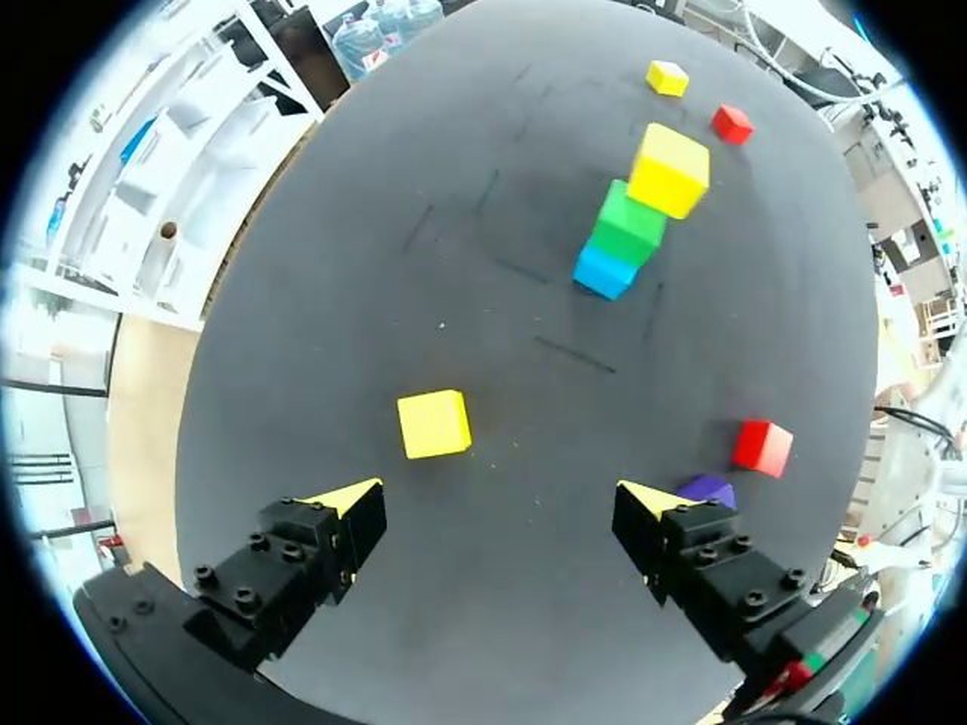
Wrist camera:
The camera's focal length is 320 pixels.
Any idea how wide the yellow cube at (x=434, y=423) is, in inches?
1.3 in
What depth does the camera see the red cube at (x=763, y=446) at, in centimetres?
14.0 cm
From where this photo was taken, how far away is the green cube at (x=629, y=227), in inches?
5.0 in
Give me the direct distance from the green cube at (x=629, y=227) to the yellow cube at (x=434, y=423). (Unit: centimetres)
13.3 cm
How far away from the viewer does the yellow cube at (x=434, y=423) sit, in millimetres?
154 mm
